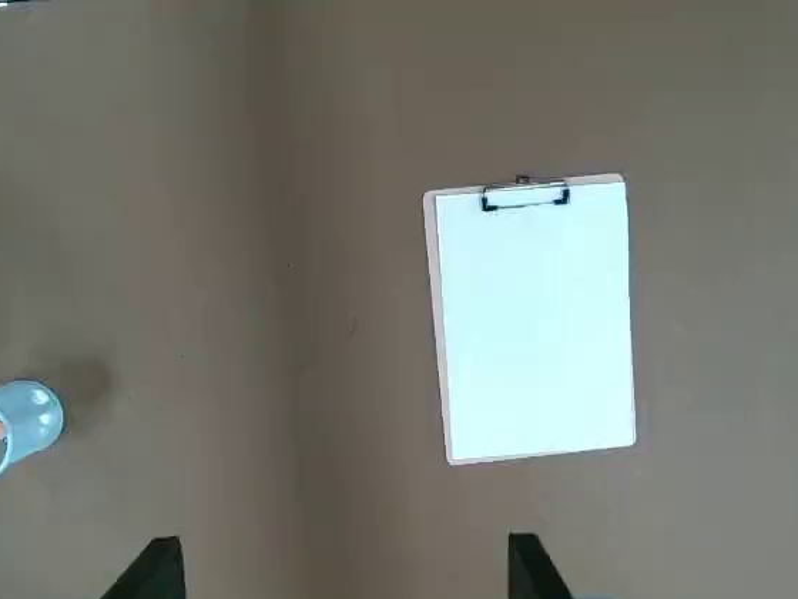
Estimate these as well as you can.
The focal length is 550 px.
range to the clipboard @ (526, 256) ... 0.603 m
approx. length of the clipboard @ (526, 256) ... 0.311 m
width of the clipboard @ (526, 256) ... 0.219 m
